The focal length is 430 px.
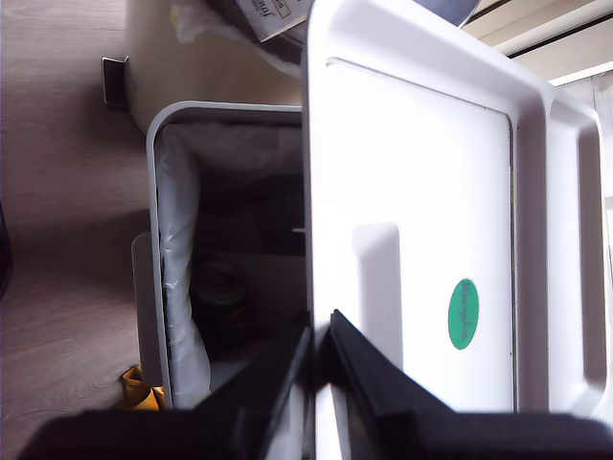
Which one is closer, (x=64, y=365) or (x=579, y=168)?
(x=579, y=168)

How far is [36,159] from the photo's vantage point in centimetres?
80.6

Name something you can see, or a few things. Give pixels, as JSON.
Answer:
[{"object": "white liner", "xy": [181, 288]}, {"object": "pale container", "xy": [211, 68]}]

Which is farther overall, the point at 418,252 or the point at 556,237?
the point at 556,237

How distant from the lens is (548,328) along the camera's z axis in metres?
0.272

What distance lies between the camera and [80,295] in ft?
2.763

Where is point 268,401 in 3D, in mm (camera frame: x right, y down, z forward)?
(-8, 32, 81)

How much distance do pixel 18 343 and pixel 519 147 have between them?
2.926 ft

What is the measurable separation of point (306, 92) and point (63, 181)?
84.5cm

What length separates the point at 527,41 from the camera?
0.527 metres

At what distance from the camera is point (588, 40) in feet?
1.578

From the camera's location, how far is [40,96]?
0.806 m

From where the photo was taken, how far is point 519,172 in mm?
266

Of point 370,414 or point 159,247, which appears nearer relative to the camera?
point 370,414

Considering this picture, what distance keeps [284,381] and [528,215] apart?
0.232 meters

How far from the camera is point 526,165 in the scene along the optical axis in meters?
0.264

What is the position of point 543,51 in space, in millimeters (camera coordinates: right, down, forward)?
(277, -215, 525)

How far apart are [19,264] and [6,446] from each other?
33.7cm
